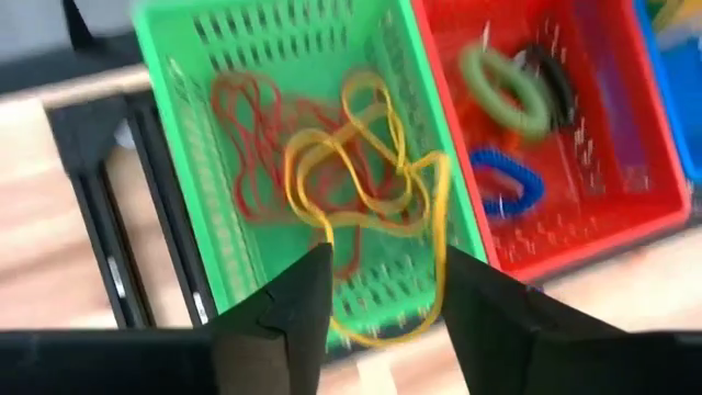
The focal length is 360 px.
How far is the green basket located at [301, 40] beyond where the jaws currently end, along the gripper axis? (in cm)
10.6 cm
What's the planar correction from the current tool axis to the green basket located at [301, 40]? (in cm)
Left by 3.8 cm / up by 7.1 cm
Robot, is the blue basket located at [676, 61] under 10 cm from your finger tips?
No
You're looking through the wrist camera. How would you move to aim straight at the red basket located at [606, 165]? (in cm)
Right by 13.7 cm / up by 0.5 cm
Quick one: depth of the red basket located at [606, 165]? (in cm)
20.6 cm
